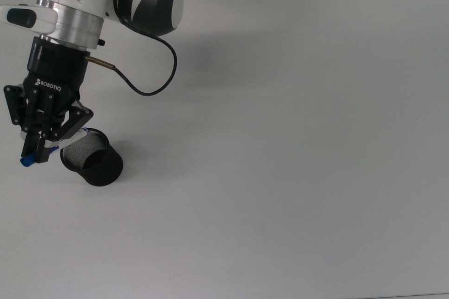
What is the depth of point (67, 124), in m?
0.588
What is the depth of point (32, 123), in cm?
59.8
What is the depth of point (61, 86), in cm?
58.8
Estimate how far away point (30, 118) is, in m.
0.593
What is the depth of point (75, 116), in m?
0.586
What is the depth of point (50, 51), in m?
0.560
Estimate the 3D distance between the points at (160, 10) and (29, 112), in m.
0.242
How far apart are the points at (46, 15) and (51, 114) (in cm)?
13.6
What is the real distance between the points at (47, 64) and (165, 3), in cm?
19.3
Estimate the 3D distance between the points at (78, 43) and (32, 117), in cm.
12.8
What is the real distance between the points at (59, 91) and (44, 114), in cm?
3.9
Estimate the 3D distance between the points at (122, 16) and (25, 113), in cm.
20.4
